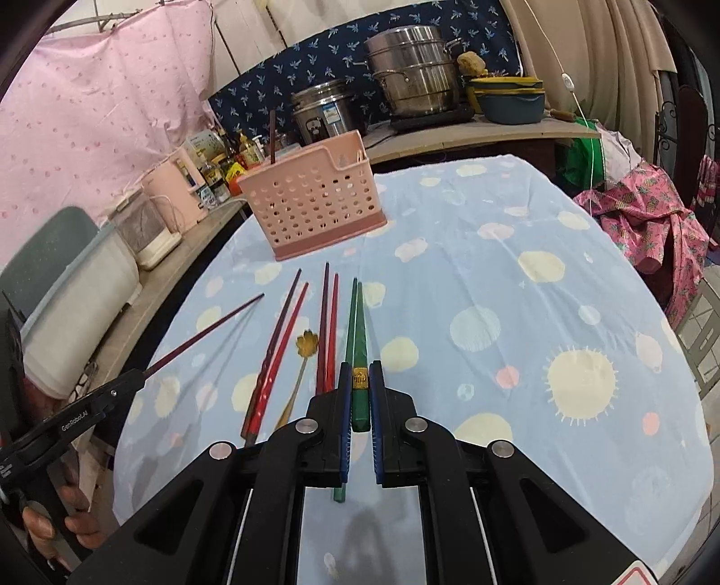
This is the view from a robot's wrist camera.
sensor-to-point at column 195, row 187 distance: 68.7 cm
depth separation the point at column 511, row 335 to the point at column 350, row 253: 16.2 cm
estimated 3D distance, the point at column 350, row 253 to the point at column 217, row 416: 26.3 cm
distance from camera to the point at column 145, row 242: 61.3 cm
